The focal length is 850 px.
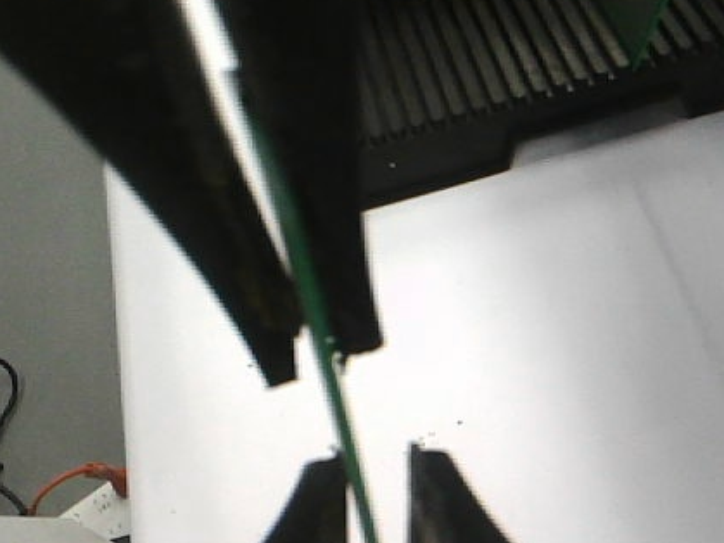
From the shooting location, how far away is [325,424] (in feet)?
1.148

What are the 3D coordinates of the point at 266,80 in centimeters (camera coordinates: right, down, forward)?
(-1.0, -1.9, 8.7)

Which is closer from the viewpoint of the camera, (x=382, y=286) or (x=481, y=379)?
(x=481, y=379)

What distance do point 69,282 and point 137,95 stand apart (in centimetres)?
134.0

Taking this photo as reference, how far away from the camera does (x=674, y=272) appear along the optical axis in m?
0.358

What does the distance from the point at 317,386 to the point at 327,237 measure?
26.4 cm

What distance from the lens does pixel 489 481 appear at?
32.7cm

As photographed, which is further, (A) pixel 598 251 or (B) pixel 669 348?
(A) pixel 598 251

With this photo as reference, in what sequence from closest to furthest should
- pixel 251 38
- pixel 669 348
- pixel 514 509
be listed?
1. pixel 251 38
2. pixel 514 509
3. pixel 669 348

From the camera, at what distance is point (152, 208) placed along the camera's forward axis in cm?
10.0

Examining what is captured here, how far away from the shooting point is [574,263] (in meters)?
0.368

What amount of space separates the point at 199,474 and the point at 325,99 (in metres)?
0.283

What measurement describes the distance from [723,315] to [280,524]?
0.968ft

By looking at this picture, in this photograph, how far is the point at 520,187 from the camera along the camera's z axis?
0.392m

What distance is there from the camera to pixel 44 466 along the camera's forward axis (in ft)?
3.948

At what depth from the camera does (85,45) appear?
0.085 m

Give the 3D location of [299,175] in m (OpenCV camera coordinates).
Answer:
(-0.007, -0.011, 0.095)

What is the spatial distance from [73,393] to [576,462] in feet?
3.487

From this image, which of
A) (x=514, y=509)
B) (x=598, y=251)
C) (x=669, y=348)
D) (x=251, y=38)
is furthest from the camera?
(x=598, y=251)

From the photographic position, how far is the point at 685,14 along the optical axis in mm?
384

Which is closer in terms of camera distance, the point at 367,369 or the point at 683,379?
the point at 683,379

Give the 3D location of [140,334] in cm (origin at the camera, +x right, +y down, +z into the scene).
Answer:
(-10.0, 2.9, 38.7)

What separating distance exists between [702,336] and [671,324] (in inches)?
0.49
